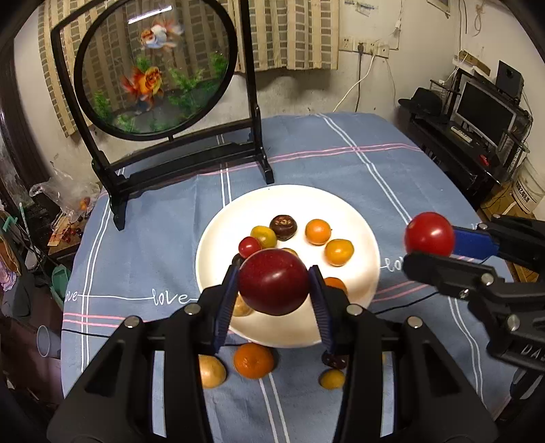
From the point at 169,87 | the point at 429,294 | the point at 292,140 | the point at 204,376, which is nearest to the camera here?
the point at 204,376

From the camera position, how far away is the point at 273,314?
10.7cm

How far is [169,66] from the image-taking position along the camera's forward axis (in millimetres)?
251

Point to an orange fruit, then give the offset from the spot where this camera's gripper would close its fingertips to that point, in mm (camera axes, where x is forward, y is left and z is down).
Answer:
(253, 360), offset (57, 20, 123)

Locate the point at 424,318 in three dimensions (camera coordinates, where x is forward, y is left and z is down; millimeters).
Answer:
(216, -222, 149)

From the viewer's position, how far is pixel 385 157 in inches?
16.81

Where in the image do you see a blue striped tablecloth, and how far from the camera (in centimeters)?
[375,170], 40.5 centimeters

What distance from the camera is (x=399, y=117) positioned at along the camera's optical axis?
1110 millimetres

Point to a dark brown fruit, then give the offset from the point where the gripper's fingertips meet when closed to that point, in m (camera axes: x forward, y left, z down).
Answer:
(283, 227), offset (0.179, -0.017, -0.018)

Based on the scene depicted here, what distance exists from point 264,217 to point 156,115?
27.3 cm

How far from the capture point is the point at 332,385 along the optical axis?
17.2cm

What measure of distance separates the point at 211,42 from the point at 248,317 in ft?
1.37

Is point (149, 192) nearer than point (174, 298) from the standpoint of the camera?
No

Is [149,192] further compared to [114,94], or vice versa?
[149,192]

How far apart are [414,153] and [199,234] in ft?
1.80

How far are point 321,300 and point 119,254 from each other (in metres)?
0.39

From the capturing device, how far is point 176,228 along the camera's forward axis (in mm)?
344

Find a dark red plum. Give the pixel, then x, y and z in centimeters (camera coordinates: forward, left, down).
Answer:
(273, 285), at (9.9, -0.1, 3.4)

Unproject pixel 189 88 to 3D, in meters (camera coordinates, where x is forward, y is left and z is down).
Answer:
(0.295, 0.143, -0.223)

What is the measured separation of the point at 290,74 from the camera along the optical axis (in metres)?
0.86

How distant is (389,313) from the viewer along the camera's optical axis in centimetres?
22.9

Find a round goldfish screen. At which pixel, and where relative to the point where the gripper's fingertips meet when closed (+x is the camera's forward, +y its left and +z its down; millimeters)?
[155, 68], offset (112, 194, -280)

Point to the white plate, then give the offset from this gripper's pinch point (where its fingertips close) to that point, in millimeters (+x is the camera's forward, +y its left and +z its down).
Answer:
(361,218), offset (171, -138, -31)
